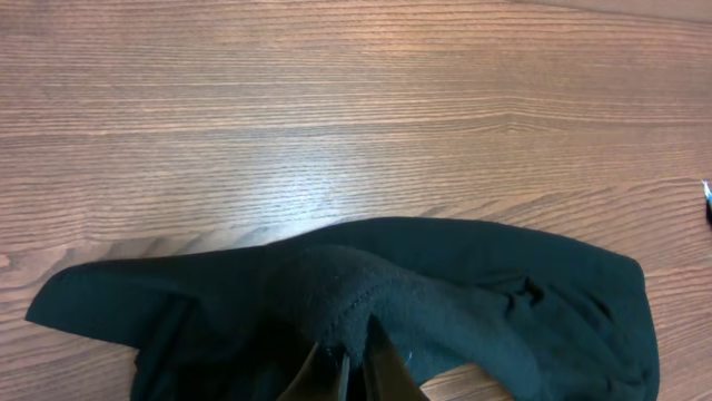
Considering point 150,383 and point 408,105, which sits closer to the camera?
point 150,383

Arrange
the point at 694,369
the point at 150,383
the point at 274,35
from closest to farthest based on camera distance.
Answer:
the point at 150,383 → the point at 274,35 → the point at 694,369

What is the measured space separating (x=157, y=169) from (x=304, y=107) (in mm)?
143

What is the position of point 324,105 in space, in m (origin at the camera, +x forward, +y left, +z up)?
(0.361, 0.033, 0.096)

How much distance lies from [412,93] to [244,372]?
0.315 m

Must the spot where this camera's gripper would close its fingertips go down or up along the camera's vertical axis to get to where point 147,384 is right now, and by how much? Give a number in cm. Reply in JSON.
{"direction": "down", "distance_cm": 10.6}

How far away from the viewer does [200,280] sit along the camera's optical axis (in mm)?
284

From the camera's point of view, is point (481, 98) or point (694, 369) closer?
point (481, 98)

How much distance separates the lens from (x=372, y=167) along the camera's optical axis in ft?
1.206

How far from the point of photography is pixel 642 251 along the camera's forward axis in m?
0.475

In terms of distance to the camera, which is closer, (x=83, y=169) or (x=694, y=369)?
(x=83, y=169)

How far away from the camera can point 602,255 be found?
431mm

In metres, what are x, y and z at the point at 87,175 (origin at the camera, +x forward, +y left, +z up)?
(0.287, 0.217, 0.021)

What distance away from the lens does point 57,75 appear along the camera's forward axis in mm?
291

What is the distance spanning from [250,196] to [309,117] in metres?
0.096

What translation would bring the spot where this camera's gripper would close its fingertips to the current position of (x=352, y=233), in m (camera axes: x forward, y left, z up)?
(0.249, 0.004, 0.003)

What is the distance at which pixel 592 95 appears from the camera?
1.601 feet

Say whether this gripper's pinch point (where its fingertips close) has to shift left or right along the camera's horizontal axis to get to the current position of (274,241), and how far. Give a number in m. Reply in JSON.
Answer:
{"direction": "left", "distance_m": 0.074}

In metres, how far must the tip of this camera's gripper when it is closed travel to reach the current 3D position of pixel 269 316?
0.222

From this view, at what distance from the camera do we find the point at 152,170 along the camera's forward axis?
0.303 meters

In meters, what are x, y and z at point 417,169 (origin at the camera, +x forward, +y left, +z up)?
(0.384, -0.064, 0.033)

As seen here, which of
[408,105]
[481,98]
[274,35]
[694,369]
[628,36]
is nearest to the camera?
[274,35]

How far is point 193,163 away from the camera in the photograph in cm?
31.4

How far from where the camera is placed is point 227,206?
1.044 ft

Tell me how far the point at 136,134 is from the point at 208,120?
0.059m

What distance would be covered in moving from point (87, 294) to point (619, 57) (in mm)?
689

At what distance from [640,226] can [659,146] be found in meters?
0.132
